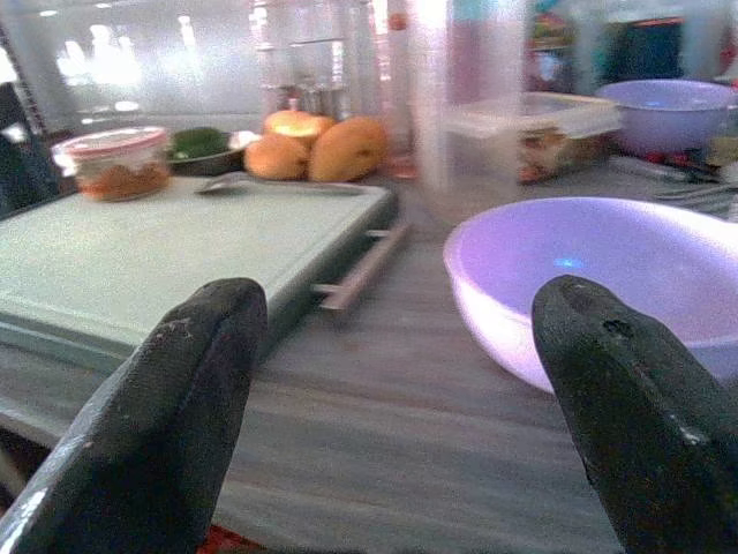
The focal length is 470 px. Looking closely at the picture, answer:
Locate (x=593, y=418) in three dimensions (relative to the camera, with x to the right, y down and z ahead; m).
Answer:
(0.035, 0.023, 0.074)

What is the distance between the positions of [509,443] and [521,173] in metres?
0.319

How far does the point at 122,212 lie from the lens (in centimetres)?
45.5

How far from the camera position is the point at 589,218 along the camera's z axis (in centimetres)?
25.9

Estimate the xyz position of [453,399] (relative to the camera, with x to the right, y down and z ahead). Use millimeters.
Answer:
(39, 58, 221)

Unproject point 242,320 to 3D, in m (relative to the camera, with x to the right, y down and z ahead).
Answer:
(-0.023, 0.008, 0.084)

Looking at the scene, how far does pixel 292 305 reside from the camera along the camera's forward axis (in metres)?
0.284

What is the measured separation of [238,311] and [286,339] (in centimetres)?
19.6

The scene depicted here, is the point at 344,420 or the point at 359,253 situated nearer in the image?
the point at 344,420

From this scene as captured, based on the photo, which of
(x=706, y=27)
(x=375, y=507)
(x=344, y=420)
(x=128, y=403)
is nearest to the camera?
(x=128, y=403)

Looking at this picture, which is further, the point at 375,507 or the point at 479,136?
the point at 479,136

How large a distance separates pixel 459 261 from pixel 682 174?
338mm

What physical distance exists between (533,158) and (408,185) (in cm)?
12.5

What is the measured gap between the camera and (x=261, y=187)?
0.475 m

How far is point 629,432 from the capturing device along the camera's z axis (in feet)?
0.213

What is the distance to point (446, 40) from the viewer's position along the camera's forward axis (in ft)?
1.066

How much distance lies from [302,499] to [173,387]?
144mm

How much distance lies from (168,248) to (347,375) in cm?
20.4

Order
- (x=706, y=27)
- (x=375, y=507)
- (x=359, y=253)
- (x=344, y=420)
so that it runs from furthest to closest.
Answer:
(x=706, y=27)
(x=359, y=253)
(x=344, y=420)
(x=375, y=507)

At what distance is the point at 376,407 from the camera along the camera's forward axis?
22.1 cm

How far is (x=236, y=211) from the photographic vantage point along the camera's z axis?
42.3cm

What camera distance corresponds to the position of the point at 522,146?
17.19 inches

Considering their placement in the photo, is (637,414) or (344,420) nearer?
(637,414)
